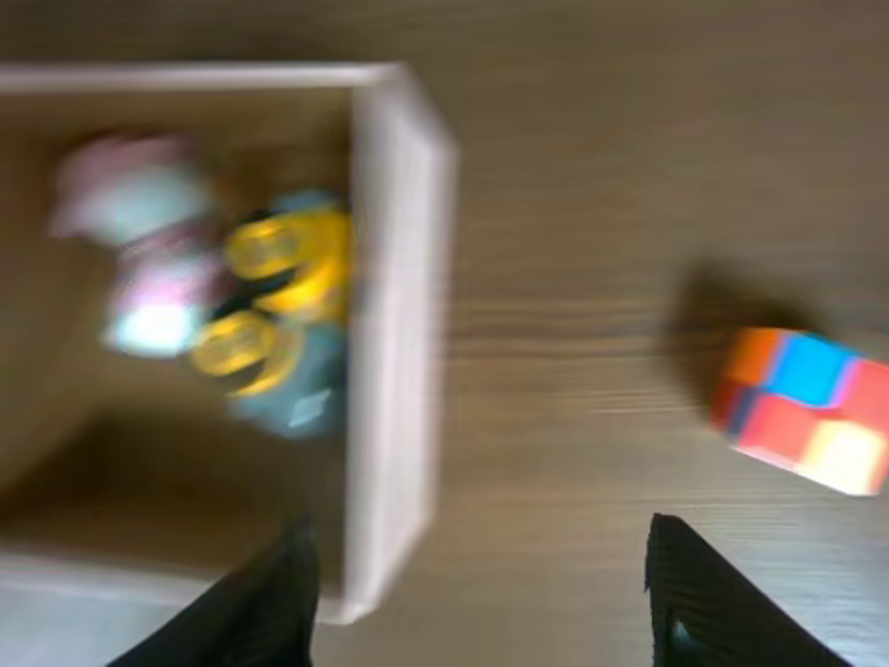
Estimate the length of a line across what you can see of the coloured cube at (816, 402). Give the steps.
Real span: about 5.1 cm
Edges: (789, 469), (840, 346)
Apparent span = sqrt((840 - 789)^2 + (469 - 346)^2) = 133 px
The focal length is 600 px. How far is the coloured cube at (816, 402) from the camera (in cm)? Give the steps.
Depth = focal length * real span / apparent span = 600 * 5.1 / 133 = 23.0 cm
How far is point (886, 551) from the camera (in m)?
0.270
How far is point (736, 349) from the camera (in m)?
0.278
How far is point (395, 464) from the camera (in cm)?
24.0
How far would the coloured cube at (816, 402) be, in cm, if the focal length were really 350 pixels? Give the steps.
Depth = focal length * real span / apparent span = 350 * 5.1 / 133 = 13.4 cm
